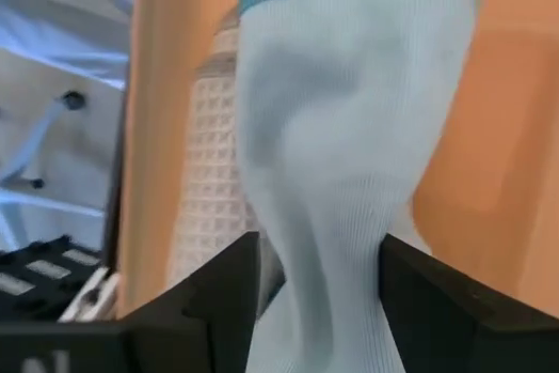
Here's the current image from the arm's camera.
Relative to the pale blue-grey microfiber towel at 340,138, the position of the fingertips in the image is lower.
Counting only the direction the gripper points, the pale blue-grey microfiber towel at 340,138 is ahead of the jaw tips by 2 centimetres.
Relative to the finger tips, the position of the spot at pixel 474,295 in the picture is lower.
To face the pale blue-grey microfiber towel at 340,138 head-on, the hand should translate 1 centimetre right and 3 centimetres up.
